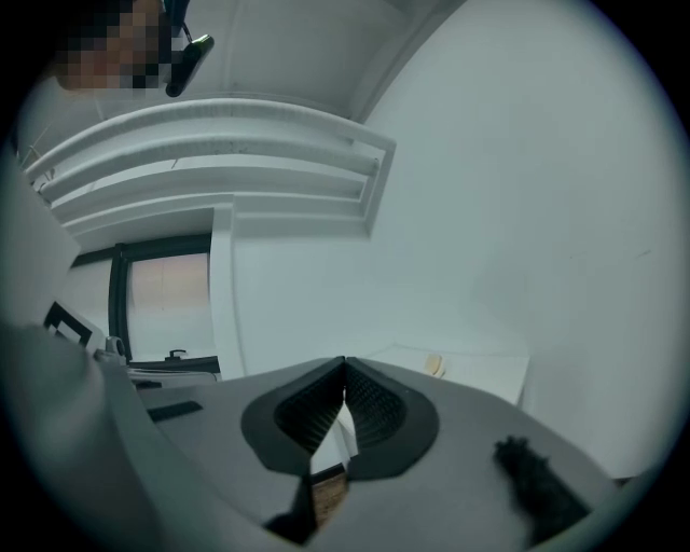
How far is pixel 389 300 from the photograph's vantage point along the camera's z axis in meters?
1.080

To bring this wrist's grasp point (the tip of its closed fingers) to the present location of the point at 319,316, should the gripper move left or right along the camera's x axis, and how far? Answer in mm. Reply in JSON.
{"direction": "left", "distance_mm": 146}

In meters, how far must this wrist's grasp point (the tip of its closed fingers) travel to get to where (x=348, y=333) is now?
0.912

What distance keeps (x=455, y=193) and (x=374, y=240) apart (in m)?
0.642

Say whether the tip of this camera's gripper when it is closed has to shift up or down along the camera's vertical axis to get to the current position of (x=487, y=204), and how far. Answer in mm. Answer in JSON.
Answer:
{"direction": "up", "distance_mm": 331}

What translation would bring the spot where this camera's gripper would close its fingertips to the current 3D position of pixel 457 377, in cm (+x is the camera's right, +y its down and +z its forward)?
(40.1, 31.2, 34.5)

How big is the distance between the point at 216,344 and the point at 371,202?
1312mm

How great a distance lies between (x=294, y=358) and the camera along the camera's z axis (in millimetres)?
794

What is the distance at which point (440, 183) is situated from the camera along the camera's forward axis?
663mm

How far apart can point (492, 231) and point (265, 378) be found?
2.544ft

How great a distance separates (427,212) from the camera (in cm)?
75.9

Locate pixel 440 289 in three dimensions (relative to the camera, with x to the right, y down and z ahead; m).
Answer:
(0.466, 0.073, 0.738)

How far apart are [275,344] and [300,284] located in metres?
0.359

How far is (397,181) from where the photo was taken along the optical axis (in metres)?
0.907

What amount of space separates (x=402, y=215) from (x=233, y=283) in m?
1.019

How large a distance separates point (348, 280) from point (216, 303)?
773mm

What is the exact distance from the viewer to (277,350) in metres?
0.769

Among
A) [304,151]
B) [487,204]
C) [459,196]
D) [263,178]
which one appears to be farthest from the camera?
[263,178]

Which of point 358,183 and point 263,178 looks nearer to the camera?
point 263,178

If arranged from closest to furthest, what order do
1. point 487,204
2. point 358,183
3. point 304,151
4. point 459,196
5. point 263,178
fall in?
point 487,204 → point 459,196 → point 304,151 → point 263,178 → point 358,183

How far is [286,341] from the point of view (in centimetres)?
80.2

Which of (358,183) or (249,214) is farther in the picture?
(358,183)

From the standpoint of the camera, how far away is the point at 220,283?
0.699 m

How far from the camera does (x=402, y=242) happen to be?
93.3cm

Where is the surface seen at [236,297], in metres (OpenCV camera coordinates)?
(-0.570, 0.116, 0.751)

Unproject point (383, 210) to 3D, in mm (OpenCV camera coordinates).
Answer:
(254, -439, 1057)
